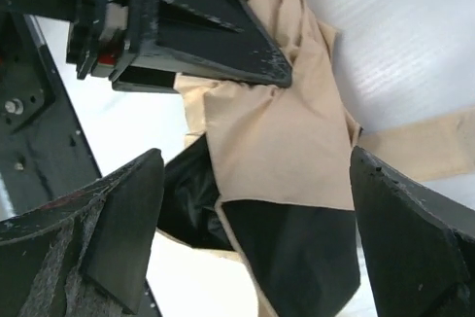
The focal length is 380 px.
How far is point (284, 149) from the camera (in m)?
0.174
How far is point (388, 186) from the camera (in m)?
0.107
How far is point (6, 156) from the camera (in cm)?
34.6
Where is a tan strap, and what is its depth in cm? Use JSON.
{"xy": [462, 135], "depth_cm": 18.8}
